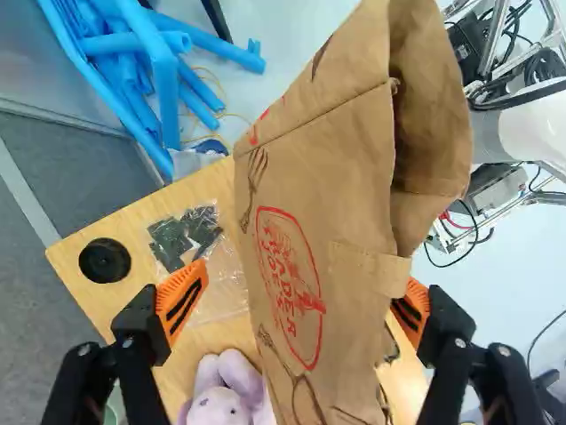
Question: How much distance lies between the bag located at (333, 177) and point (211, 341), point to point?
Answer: Around 47.7 centimetres

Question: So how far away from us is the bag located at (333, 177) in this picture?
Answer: Around 12.3 centimetres

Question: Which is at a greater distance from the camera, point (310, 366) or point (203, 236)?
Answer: Point (203, 236)

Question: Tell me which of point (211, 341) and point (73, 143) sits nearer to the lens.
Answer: Point (211, 341)

